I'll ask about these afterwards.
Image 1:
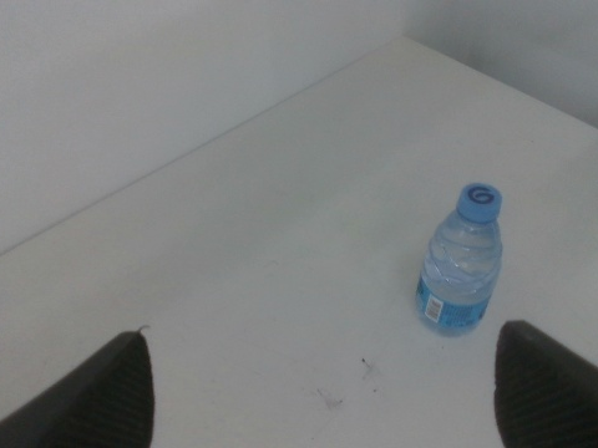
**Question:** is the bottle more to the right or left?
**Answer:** right

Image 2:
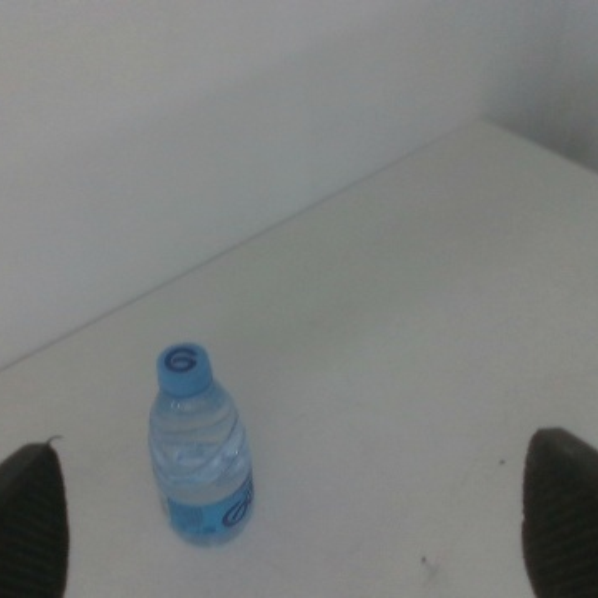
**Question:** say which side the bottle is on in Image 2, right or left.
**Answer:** left

